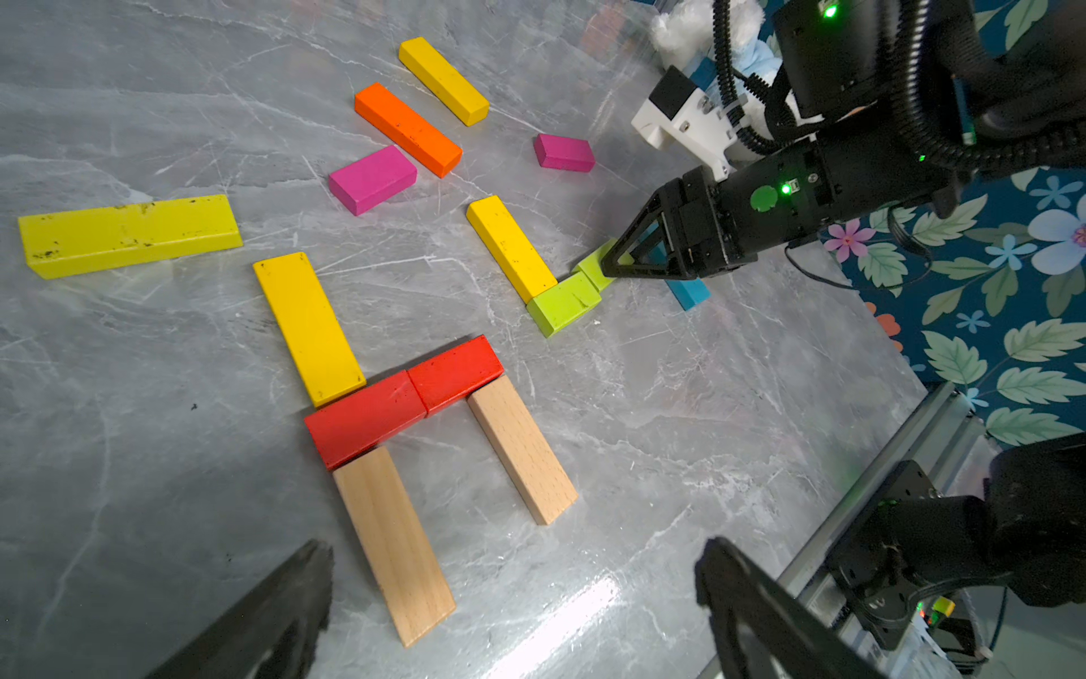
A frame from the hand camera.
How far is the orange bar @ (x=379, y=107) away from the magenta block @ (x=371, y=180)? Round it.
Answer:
Just about 0.08 m.
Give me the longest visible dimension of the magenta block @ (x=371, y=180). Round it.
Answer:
Around 0.06 m, longest side.
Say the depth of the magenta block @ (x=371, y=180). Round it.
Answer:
Looks like 0.28 m.
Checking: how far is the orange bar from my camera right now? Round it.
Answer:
0.31 m from the camera.
